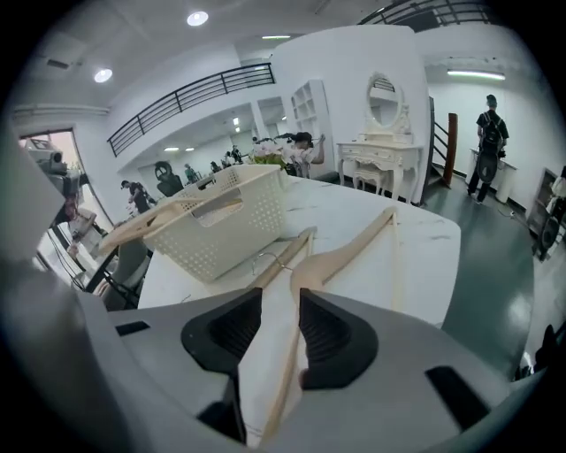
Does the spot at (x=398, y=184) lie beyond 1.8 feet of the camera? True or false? True.
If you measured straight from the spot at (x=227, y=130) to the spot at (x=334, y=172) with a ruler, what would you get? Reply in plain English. My estimate is 15.2 feet.
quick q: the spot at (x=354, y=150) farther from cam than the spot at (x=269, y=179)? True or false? True.
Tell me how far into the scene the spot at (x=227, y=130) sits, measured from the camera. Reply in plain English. It's roughly 14.6 feet from the lens.
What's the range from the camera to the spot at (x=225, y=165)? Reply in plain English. Looks like 16.7 feet.
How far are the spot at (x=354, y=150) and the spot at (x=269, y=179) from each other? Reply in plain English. That's roughly 5.6 feet.
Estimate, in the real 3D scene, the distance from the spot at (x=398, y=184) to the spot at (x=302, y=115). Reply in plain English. Somewhere around 8.1 feet.
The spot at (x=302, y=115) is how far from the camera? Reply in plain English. Somewhere near 7.8 feet.
